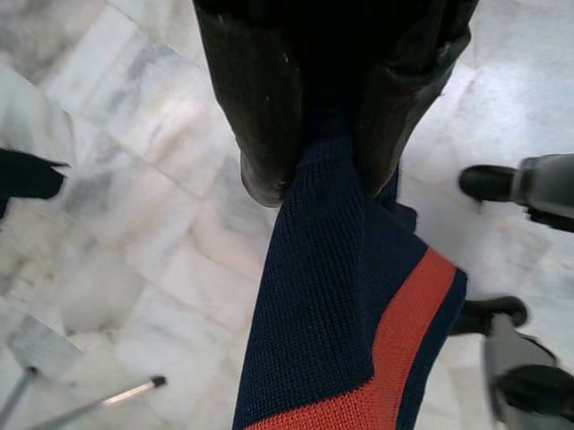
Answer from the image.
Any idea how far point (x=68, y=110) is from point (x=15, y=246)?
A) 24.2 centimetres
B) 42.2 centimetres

B

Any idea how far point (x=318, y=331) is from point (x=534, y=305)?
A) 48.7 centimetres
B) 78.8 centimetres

B

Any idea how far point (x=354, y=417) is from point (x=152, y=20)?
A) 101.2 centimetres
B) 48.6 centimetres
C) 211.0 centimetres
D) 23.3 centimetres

A

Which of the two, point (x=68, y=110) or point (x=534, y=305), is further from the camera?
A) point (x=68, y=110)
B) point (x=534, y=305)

A

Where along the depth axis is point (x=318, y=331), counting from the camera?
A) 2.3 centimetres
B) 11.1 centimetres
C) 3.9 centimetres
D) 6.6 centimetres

D

